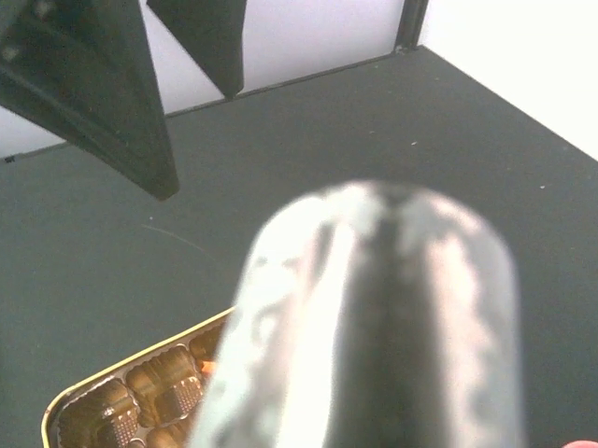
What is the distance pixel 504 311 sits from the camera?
0.356 metres

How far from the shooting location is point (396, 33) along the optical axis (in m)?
0.725

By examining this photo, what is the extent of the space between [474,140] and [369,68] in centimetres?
20.9

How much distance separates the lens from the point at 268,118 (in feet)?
1.752

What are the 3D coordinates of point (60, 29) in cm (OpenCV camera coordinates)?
(-7.0, -5.8, 12.0)

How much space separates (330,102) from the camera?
564 millimetres

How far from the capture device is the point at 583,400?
1.006 feet

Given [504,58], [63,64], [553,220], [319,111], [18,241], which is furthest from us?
[504,58]

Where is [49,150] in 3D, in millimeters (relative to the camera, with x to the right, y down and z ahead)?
(-295, -87, 484)

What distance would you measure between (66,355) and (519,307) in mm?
385

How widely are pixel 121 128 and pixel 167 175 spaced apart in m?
0.025

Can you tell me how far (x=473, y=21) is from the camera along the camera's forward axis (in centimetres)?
61.3

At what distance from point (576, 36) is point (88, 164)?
2.009 feet

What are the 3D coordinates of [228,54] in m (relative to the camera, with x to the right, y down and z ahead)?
(-0.038, -0.091, 0.217)

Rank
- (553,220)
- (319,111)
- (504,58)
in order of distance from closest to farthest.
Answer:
(553,220)
(319,111)
(504,58)

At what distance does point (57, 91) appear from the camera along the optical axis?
0.428 ft

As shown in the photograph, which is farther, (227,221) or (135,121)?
(227,221)

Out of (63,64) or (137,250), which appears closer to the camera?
(63,64)

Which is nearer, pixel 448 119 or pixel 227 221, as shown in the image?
pixel 227 221

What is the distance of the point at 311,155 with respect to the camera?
0.487 m

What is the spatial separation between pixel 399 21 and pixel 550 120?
12.37 inches

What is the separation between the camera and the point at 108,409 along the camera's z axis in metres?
0.273

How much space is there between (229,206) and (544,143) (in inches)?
16.37
